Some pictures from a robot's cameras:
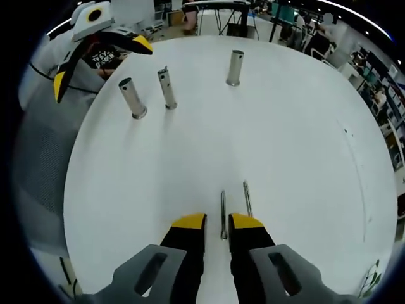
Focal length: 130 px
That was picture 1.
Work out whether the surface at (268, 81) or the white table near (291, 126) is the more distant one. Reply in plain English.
The surface at (268, 81).
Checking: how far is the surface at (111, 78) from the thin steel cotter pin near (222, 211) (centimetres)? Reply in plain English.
I'd say 40.9 cm.
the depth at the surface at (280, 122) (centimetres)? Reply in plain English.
The surface at (280, 122) sits about 18.2 cm away.
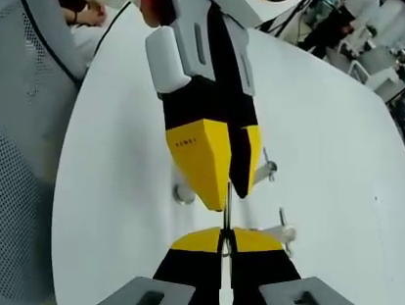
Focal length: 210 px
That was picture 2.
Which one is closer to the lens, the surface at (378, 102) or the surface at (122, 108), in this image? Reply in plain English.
The nearer one is the surface at (122, 108).
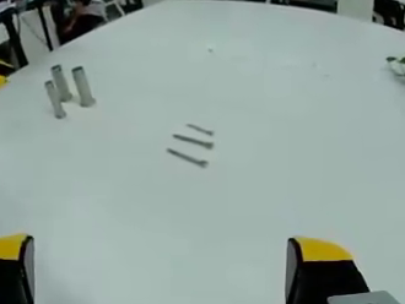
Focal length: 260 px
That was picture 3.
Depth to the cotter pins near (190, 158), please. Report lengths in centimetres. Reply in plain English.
Around 29.2 cm.
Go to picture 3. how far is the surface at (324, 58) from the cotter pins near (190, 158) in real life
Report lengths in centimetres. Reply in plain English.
39.9 cm or so.
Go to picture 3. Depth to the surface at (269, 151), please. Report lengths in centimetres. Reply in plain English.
29.6 cm, roughly.
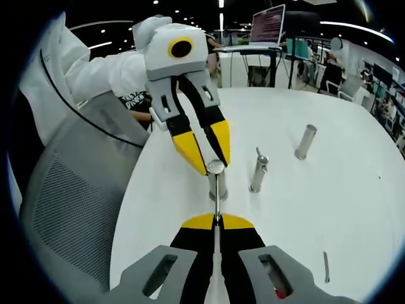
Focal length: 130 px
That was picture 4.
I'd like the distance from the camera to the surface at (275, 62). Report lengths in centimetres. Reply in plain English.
55.8 cm from the camera.
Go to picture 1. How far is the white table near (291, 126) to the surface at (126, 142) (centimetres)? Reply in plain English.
It's about 24.4 cm.
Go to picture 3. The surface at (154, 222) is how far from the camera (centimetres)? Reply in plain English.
23.1 cm, roughly.
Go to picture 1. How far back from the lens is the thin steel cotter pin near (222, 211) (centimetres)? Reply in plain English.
About 12.8 cm from the camera.
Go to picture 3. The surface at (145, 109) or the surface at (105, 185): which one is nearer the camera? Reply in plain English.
It looks like the surface at (105, 185) is nearer.
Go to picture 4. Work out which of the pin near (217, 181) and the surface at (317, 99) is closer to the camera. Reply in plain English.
The pin near (217, 181) is the nearer one.
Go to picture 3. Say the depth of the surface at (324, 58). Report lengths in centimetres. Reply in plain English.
That's 49.2 cm.
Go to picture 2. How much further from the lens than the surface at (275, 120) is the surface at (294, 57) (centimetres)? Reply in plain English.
About 15.3 cm further away.
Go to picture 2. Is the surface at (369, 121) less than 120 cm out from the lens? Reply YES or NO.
YES
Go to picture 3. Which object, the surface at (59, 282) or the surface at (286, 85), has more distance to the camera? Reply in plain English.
It's the surface at (286, 85).
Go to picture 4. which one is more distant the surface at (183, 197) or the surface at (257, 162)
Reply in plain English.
The surface at (183, 197).
